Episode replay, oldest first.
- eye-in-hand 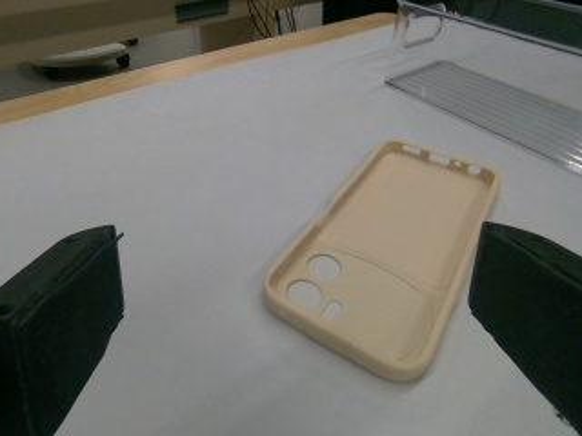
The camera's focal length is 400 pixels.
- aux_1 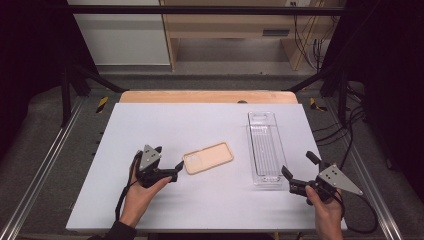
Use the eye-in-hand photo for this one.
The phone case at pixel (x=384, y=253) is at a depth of 22 centimeters.
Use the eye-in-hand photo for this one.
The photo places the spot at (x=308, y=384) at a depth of 16 centimeters.
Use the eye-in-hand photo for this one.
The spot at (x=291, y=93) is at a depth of 37 centimeters.
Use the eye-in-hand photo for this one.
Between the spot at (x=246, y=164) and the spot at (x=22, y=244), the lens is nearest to the spot at (x=22, y=244).
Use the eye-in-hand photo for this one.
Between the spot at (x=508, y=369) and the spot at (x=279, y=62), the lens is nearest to the spot at (x=508, y=369).
